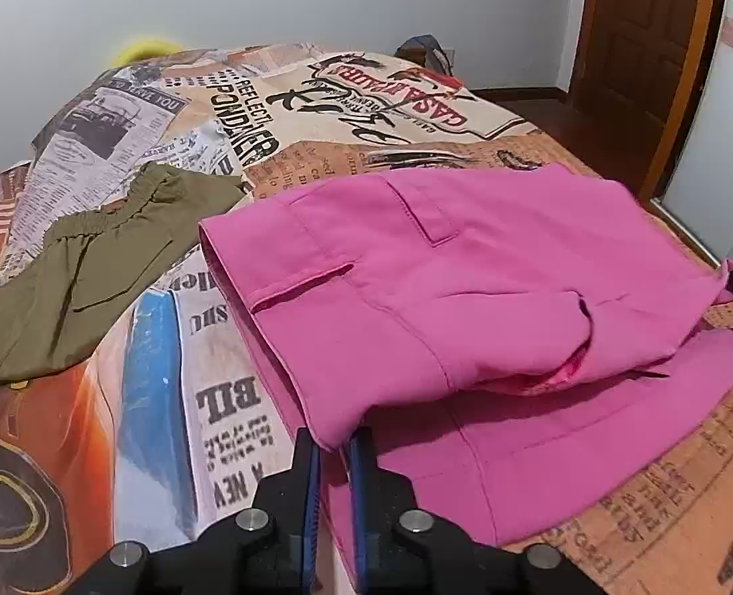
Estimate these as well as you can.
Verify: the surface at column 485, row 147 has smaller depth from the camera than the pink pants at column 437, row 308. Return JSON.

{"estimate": false}

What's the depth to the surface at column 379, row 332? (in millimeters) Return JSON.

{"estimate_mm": 146}

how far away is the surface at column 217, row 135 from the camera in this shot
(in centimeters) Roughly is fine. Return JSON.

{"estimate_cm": 50}

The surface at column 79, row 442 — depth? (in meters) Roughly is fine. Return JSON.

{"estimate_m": 0.21}

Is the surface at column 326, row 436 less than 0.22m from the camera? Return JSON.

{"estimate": true}

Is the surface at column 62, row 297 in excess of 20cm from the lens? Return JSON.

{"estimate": true}

